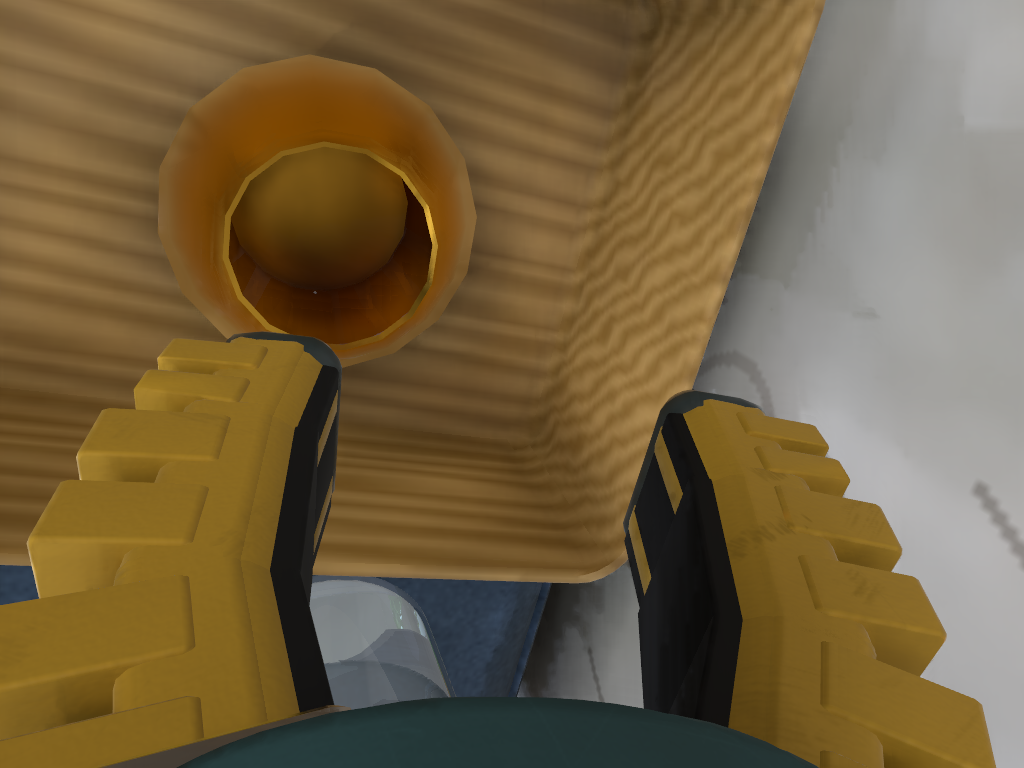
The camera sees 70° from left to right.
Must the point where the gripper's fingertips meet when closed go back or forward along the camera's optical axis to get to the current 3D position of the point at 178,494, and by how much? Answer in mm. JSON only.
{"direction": "back", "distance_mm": 40}

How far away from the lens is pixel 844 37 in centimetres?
29.7

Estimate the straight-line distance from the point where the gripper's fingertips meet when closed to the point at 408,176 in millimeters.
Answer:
110

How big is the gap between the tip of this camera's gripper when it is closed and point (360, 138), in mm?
116

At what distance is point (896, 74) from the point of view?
10.59 inches

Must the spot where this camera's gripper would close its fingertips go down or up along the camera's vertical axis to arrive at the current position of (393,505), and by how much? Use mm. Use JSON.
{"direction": "down", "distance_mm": 29}

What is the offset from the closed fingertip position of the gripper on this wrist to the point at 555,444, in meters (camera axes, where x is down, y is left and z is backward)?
(0.011, -0.022, -0.198)

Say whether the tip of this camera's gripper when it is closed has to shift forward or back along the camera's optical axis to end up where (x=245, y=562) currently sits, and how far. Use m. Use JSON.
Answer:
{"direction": "back", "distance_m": 0.044}

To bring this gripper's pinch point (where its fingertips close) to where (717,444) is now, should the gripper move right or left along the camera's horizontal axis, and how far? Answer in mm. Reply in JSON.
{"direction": "right", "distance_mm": 33}

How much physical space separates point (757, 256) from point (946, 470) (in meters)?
0.134

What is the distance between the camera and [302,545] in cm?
7.9

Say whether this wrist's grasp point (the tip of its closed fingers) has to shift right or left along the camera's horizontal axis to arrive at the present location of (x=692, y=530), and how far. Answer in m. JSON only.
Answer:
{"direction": "right", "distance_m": 0.027}

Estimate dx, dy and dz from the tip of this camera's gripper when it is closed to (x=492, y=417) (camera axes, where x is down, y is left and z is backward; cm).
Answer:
(0.0, 0.6, -20.7)

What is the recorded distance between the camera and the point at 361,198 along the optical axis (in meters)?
0.270

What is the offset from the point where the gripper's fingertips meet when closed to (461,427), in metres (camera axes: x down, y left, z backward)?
(0.004, 0.019, -0.204)

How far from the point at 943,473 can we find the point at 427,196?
18.2 cm

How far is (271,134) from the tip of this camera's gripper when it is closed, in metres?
0.123

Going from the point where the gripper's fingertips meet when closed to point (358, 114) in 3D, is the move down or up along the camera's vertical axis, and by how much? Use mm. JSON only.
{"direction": "up", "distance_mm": 89}

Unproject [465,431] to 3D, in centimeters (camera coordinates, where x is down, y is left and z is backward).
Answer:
(2.1, 2.1, -32.2)

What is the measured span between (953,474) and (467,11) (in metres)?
0.225
